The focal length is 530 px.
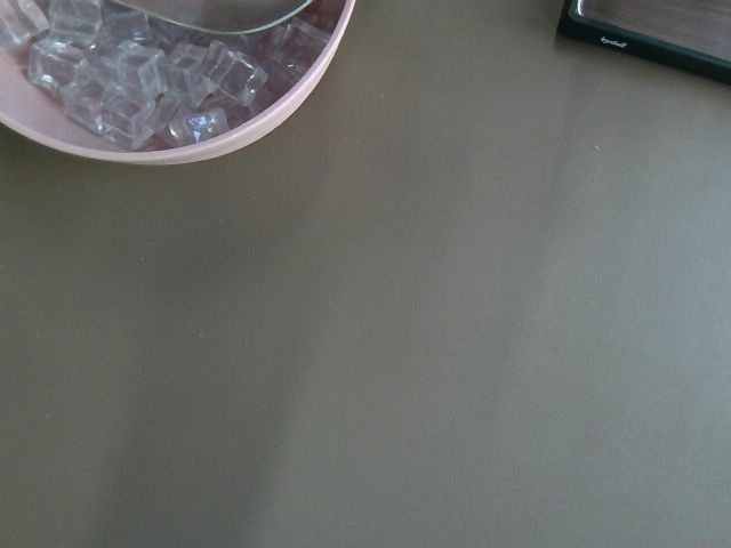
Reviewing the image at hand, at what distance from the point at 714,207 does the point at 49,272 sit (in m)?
0.416

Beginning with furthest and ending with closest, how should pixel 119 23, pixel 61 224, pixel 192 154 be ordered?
pixel 61 224
pixel 119 23
pixel 192 154

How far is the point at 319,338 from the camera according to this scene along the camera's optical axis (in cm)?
32.3

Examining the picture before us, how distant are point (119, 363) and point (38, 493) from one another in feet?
0.295

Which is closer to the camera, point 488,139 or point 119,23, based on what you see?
point 119,23

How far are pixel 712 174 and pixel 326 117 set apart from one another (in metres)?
0.248

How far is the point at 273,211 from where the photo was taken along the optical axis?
0.325 meters

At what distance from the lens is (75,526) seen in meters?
0.313

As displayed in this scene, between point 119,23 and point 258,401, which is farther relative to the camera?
point 258,401

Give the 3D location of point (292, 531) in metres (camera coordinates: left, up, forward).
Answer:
(0.044, -0.156, 0.317)

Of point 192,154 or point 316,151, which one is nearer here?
point 192,154

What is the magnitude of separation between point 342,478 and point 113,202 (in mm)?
218

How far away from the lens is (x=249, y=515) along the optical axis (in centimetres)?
31.7

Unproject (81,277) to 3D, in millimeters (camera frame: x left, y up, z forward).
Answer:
(173, -3, 319)

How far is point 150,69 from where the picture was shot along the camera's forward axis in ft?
0.895

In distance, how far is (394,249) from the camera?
327mm

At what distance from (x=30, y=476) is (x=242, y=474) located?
126 mm

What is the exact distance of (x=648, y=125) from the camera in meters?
0.336

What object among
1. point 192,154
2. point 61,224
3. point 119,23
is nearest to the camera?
point 192,154

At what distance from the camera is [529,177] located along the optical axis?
33.2cm

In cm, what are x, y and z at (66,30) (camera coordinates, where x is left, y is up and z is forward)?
(15.7, 12.7, 27.6)

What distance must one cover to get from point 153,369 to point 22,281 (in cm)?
9.5

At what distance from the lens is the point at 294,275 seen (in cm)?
32.4
